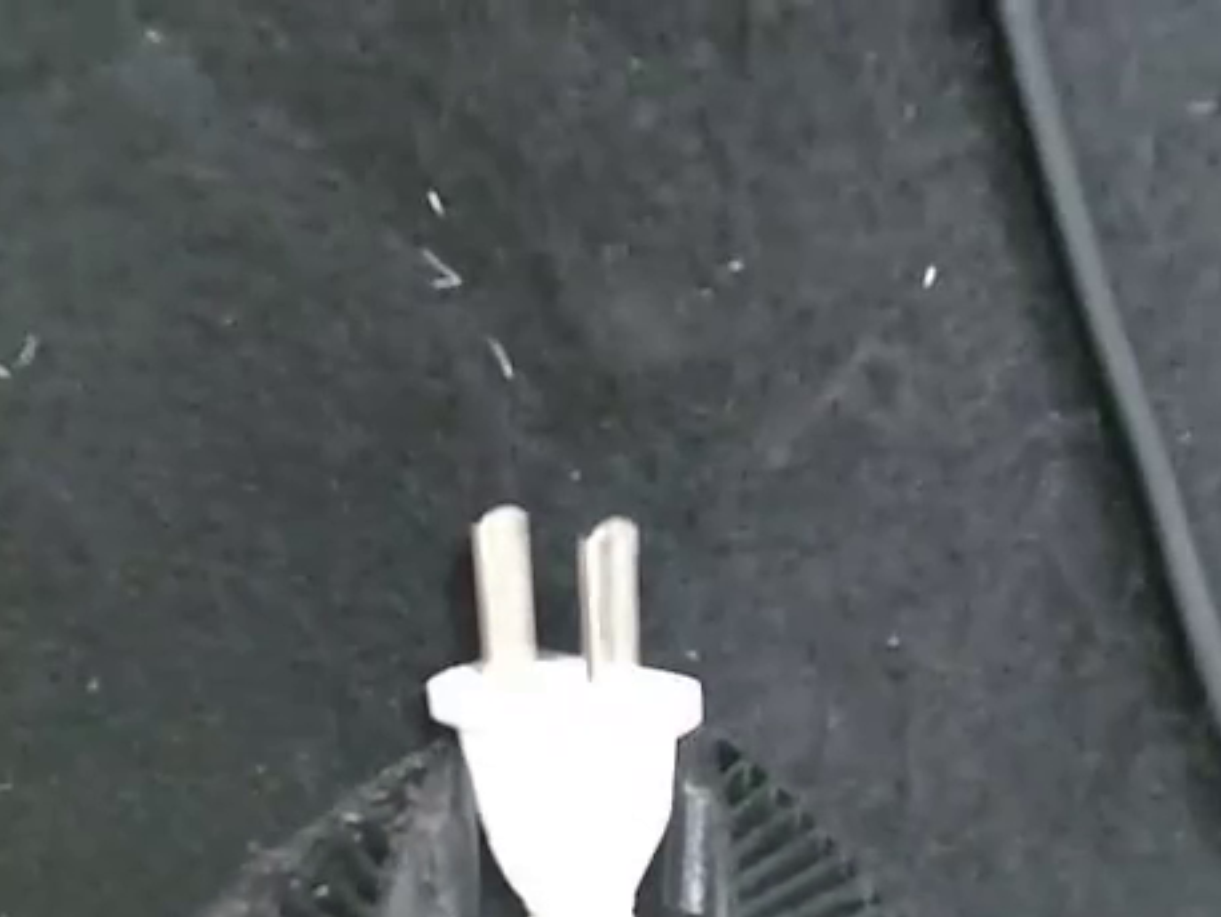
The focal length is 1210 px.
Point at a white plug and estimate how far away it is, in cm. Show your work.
Pixel: (558, 718)
Endpoints: (477, 810), (692, 731)
Span in pixels = sqrt((692 - 477)^2 + (810 - 731)^2) = 229 px
True span ≈ 2.2 cm
Distance = focal length * true span / span in pixels = 1210 * 2.2 / 229 = 11.6 cm
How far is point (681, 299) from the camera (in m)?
0.110
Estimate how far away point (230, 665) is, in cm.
11.6
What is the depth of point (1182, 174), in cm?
11.0
